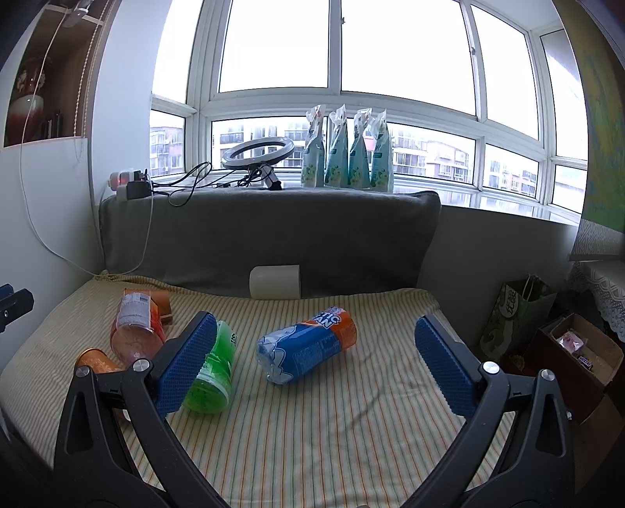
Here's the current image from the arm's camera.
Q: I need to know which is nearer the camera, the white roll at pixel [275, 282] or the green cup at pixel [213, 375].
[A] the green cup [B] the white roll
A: A
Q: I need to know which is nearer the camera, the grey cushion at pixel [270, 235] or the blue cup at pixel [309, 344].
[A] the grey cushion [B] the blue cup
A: B
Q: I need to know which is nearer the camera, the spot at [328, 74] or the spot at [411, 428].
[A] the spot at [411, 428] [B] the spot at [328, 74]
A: A
